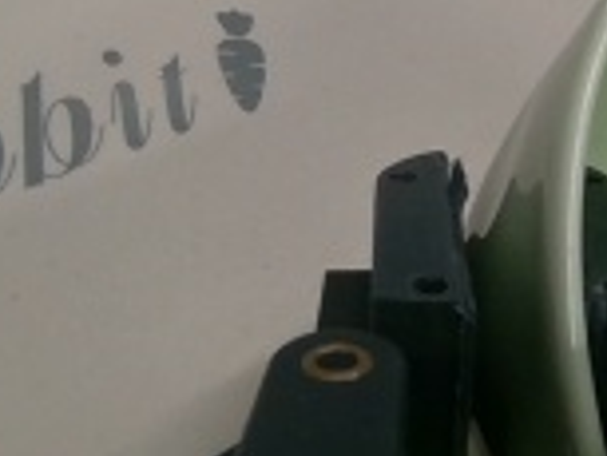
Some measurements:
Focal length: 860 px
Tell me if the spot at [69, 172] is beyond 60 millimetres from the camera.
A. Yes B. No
A.
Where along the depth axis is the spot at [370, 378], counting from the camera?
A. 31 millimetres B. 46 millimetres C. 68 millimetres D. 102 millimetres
C.
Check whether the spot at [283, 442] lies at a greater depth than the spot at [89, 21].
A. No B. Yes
A.
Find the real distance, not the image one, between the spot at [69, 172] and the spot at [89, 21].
27 millimetres
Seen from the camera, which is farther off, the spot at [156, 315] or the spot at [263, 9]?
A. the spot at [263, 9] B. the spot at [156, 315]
A.
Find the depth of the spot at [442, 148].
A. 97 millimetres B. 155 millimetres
B.
